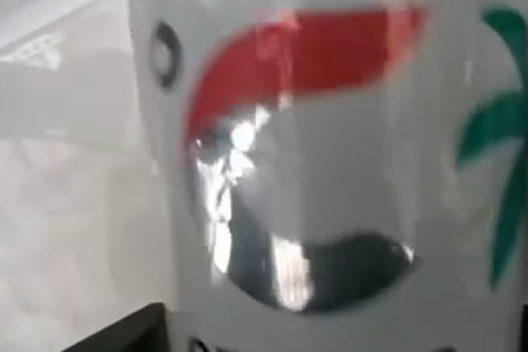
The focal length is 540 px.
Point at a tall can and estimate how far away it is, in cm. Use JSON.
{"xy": [332, 42], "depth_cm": 6.2}
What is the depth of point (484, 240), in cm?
7.0
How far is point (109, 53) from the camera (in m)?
0.111
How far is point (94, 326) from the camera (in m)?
0.127
